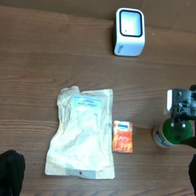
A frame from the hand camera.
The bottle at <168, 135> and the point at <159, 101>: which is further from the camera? the point at <159, 101>
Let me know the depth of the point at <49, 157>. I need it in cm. about 38.9 cm
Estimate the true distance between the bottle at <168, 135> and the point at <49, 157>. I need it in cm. about 27.2 cm
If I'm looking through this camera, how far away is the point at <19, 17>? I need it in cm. about 56.6 cm
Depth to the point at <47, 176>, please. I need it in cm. about 40.0 cm
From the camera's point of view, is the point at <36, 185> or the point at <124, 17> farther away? the point at <124, 17>
